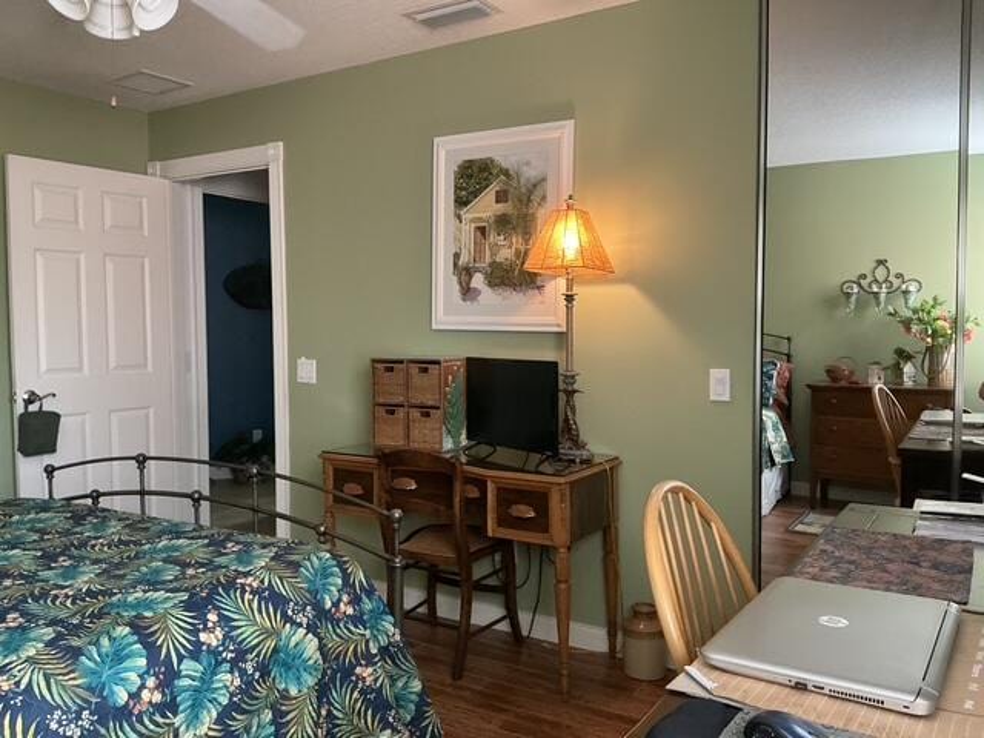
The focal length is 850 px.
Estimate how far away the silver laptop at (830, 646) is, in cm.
111.0
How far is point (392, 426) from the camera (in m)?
3.504
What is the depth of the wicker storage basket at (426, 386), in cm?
338.9
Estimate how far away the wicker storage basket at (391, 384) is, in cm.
349.6
